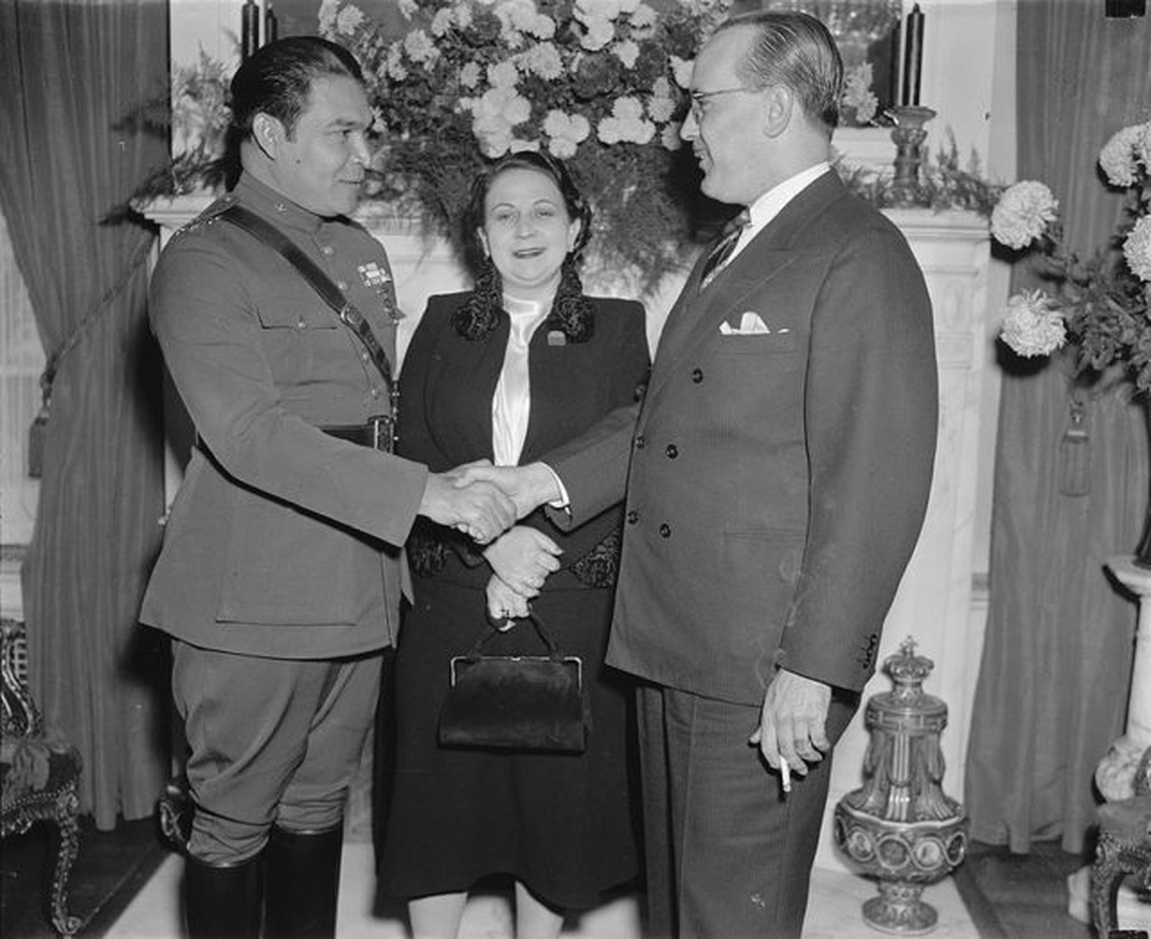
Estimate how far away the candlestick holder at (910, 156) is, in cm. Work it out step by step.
Endpoints: (913, 105), (913, 207)
Actual size ~ 27.6 cm
Size in pixels = 207 - 105 = 102 px
Focal length ~ 1390 px
Distance = focal length * actual size / size in pixels = 1390 * 27.6 / 102 = 376.1 cm
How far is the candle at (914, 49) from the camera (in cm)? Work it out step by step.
Endpoints: (915, 3), (911, 106)
Actual size ~ 27.2 cm
Size in pixels = sqrt((915 - 911)**2 + (106 - 3)**2) = 103 px
Distance = focal length * actual size / size in pixels = 1390 * 27.2 / 103 = 367.1 cm
